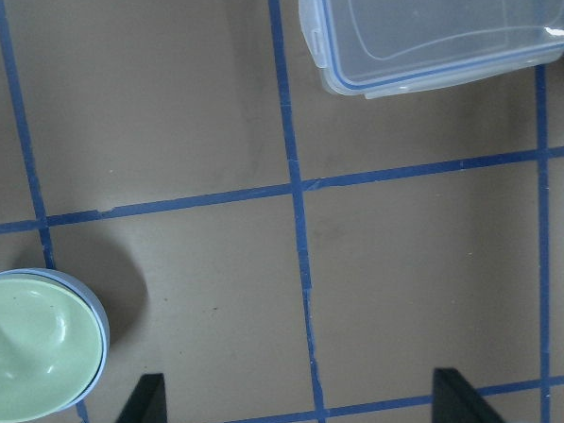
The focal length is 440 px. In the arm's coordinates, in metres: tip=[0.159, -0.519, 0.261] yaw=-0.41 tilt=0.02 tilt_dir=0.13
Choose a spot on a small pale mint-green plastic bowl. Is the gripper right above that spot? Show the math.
Small pale mint-green plastic bowl: at (29, 334)
Going straight down, the gripper lands at: (272, 253)
Error right in the image ≈ -0.236 m
Error up in the image ≈ -0.072 m
Image right, in the arm's axes = (cos(yaw), sin(yaw)) = (cos(-0.41), sin(-0.41)) = (0.917, -0.399)
Image up, in the arm's axes = (-sin(yaw), cos(yaw)) = (0.399, 0.917)
Move = error right × image right + error up × image up = -0.236 × (0.917, -0.399) + (-0.072) × (0.399, 0.917) = (-0.245, 0.028) m
New position = tip + move = (0.159, -0.519) + (-0.245, 0.028) = (-0.086, -0.491) m
Distance to move = √((-0.245)² + 0.028²) = 0.247 m
Lined up (within 0.02 m)? 0.247 ≥ 0.02, so no
